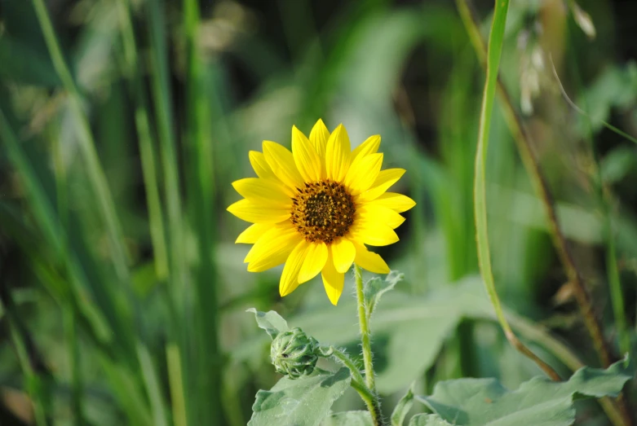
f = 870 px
Measured in 3D, the distance from the green stem located at (x=364, y=331) to the yellow petal located at (x=258, y=212) is 6.7 cm.
The actual distance between the point at (x=392, y=362) and the yellow flower located at (x=319, y=208) is close to 15.0 cm.
The range offset of the point at (x=392, y=362) beyond the yellow flower located at (x=319, y=208) is 11.7 cm.
In this image, the depth of the green stem located at (x=364, y=331) is roughly 34.7 cm.
